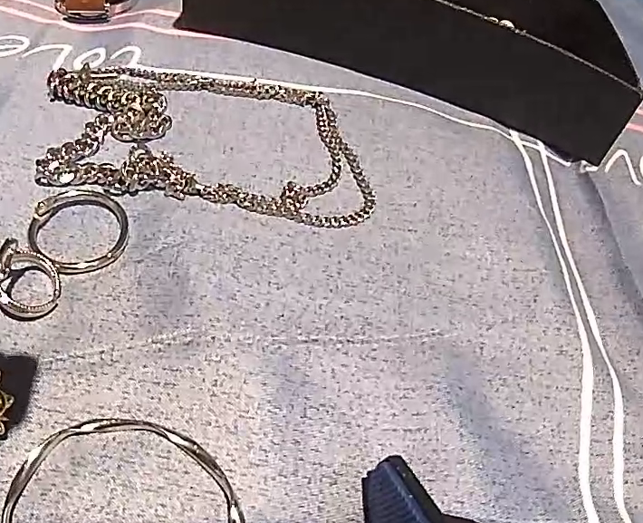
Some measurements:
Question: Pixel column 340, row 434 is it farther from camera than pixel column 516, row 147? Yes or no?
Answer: No.

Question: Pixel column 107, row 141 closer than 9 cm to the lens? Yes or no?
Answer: No.

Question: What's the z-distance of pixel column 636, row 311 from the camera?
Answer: Approximately 17.3 cm.

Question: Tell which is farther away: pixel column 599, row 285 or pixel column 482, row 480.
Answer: Pixel column 599, row 285.

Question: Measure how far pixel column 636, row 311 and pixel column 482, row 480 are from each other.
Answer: Approximately 9.4 cm.

